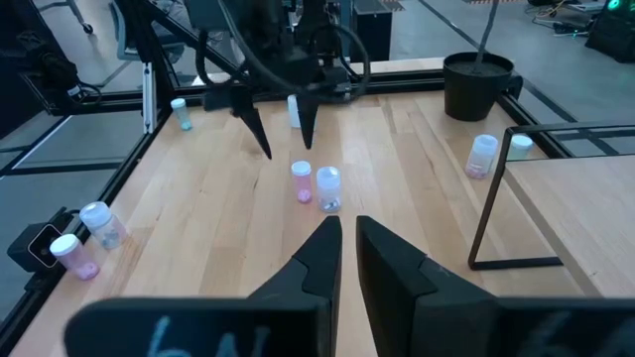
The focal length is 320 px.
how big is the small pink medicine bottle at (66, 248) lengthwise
approximately 0.067 metres

